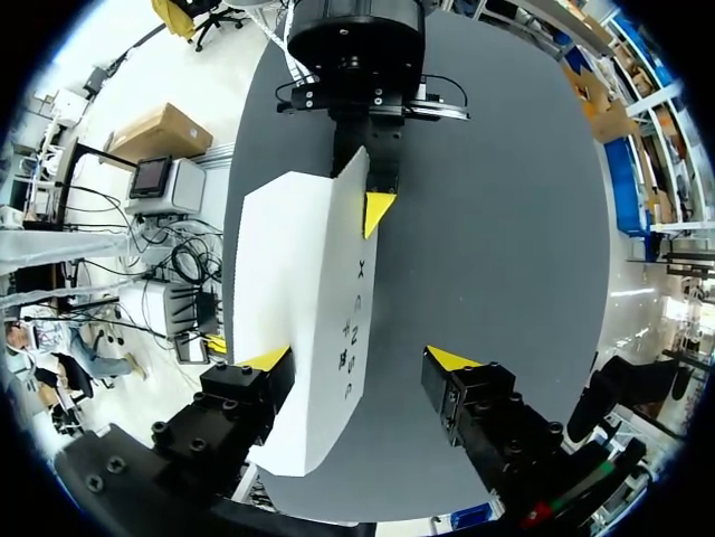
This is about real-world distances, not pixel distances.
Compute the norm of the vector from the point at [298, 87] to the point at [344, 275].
Roughly 0.138 meters
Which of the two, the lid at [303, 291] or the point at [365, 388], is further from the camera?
The point at [365, 388]
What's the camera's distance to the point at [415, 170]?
Roughly 0.272 meters
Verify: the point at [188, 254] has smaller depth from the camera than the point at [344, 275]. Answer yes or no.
No
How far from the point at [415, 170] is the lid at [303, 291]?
Roughly 0.226 meters
